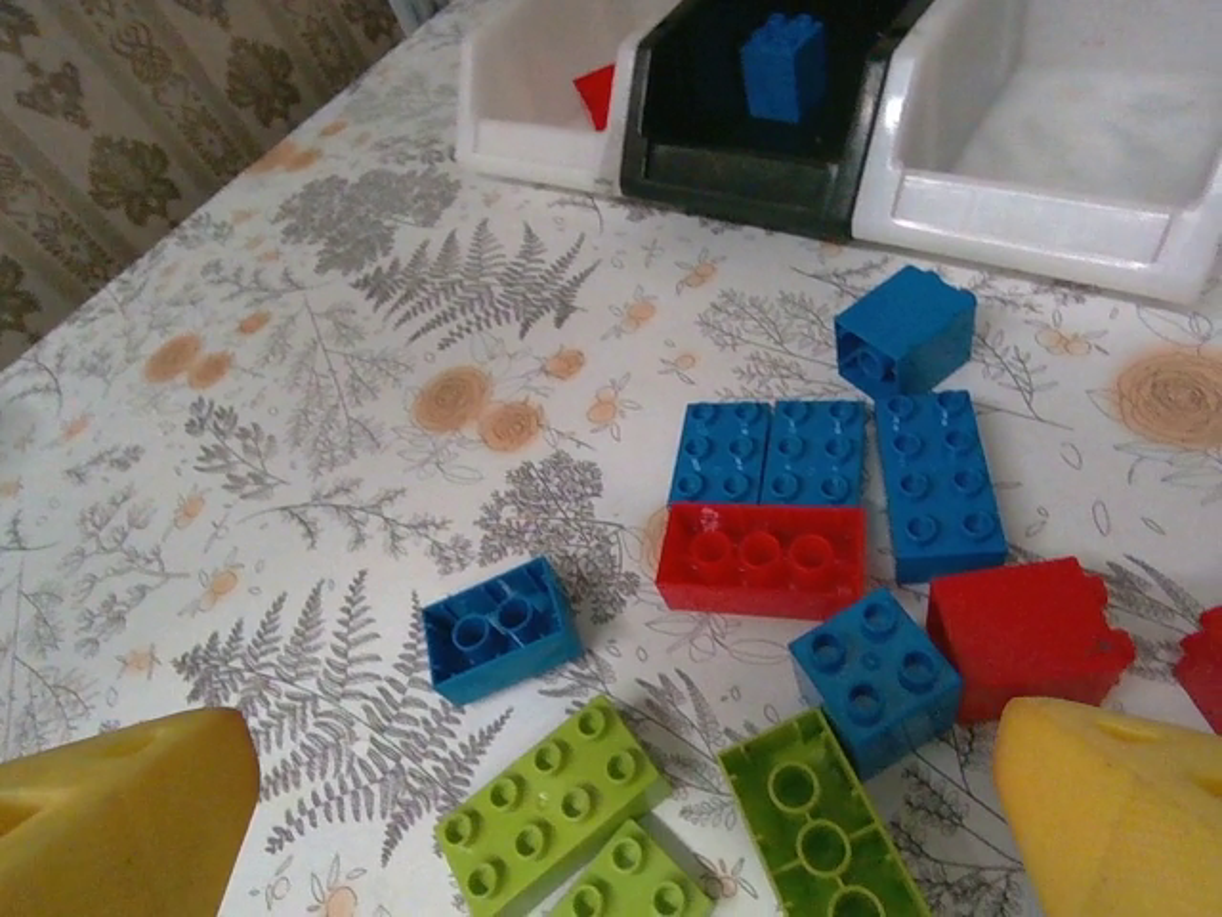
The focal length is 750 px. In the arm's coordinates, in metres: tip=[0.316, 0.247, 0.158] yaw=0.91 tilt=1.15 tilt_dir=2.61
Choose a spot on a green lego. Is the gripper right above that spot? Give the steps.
Green lego: at (833, 864)
Where the gripper would land: (759, 898)
Offset right in the picture ~ 0.018 m
Offset up in the picture ~ 0.008 m
Picture right, in the arm's axes = (cos(yaw), sin(yaw)) = (cos(0.91), sin(0.91)) = (0.614, 0.790)
Picture up, in the arm's axes = (-sin(yaw), cos(yaw)) = (-0.790, 0.614)
Move = offset right * picture right + offset up * picture up = 0.018 * (0.614, 0.790) + 0.008 * (-0.790, 0.614) = (0.005, 0.019) m
Target = tip + move = (0.316, 0.247) + (0.005, 0.019) = (0.321, 0.266) m
Length of the move = sqrt(0.005**2 + 0.019**2) = 0.01965 m
Lined up (within 0.02 m)? 0.01965 < 0.02, so yes
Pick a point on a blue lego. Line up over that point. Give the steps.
Blue lego: at (888, 692)
Where the gripper would land: (759, 898)
Offset right in the picture ~ 0.040 m
Offset up in the picture ~ 0.041 m
Picture right, in the arm's axes = (cos(yaw), sin(yaw)) = (cos(0.91), sin(0.91)) = (0.614, 0.790)
Picture up, in the arm's axes = (-sin(yaw), cos(yaw)) = (-0.790, 0.614)
Move = offset right * picture right + offset up * picture up = 0.040 * (0.614, 0.790) + 0.041 * (-0.790, 0.614) = (-0.008, 0.057) m
Target = tip + move = (0.316, 0.247) + (-0.008, 0.057) = (0.308, 0.304) m
Length of the move = sqrt((-0.008)**2 + 0.057**2) = 0.058 m
Lined up before the move (within 0.02 m)? 0.058 >= 0.02, so no
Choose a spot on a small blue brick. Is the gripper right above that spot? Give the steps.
Small blue brick: at (503, 631)
Where the gripper would land: (759, 898)
Offset right in the picture ~ -0.076 m
Offset up in the picture ~ 0.084 m
Picture right, in the arm's axes = (cos(yaw), sin(yaw)) = (cos(0.91), sin(0.91)) = (0.614, 0.790)
Picture up, in the arm's axes = (-sin(yaw), cos(yaw)) = (-0.790, 0.614)
Move = offset right * picture right + offset up * picture up = -0.076 * (0.614, 0.790) + 0.084 * (-0.790, 0.614) = (-0.113, -0.008) m
Target = tip + move = (0.316, 0.247) + (-0.113, -0.008) = (0.203, 0.239) m
Length of the move = sqrt((-0.113)**2 + (-0.008)**2) = 0.113 m
Lined up (within 0.02 m)? 0.113 >= 0.02, so no
